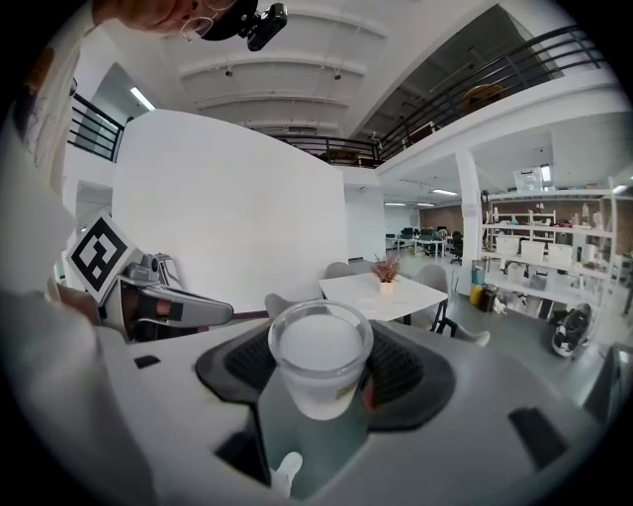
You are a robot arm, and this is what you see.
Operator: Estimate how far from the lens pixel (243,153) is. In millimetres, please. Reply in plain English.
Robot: From where the picture was taken, pixel (243,153) is about 1671 millimetres away.
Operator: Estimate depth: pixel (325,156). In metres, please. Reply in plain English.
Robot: The camera is separated from pixel (325,156) by 3.817 metres.
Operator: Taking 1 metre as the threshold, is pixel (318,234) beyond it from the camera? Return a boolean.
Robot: True
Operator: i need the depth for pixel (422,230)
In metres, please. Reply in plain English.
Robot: The distance from the camera to pixel (422,230) is 5.057 metres.
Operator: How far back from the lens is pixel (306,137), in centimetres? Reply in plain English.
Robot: In camera coordinates, pixel (306,137) has a depth of 336.5 centimetres.
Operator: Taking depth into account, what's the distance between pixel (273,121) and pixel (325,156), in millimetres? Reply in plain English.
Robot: The Euclidean distance from pixel (273,121) to pixel (325,156) measures 3664 millimetres.
